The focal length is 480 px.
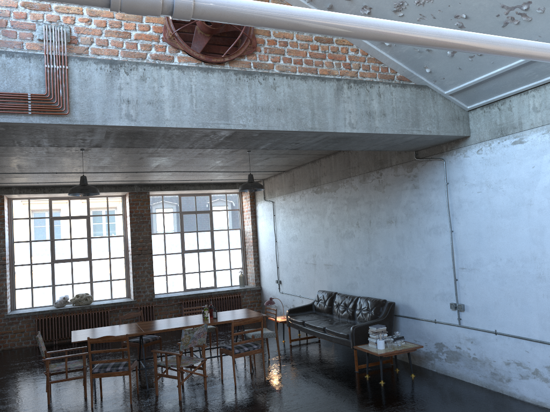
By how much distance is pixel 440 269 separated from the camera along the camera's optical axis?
7145mm

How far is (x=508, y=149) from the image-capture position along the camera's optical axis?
5973 millimetres

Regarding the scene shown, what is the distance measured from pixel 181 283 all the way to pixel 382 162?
7.79 m

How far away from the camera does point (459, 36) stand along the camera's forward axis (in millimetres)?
2235

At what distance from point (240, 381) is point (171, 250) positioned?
6944 millimetres

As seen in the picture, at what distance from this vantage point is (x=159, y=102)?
4.87 meters

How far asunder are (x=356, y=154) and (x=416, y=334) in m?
3.46

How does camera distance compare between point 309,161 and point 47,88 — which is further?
point 309,161

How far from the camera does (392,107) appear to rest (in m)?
6.04

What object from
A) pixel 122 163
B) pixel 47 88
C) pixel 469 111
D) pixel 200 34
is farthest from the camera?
pixel 122 163

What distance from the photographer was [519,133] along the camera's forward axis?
582cm

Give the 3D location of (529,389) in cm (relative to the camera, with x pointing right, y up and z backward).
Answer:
(311, -225, -582)

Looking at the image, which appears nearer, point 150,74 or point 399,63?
point 150,74

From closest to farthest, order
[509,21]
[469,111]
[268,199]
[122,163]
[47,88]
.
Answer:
1. [47,88]
2. [509,21]
3. [469,111]
4. [122,163]
5. [268,199]

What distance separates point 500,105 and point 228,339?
7.50 metres

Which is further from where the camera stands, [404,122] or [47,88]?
[404,122]

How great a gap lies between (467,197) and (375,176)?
2166 mm

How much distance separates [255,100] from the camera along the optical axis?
5.30 metres

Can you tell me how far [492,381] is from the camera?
20.8ft

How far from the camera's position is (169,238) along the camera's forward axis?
545 inches

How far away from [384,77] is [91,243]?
9.77m

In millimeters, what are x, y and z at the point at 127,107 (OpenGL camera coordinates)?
(-1473, 986, -4741)

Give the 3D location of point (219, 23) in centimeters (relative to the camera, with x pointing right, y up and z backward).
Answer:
(-58, 193, -503)
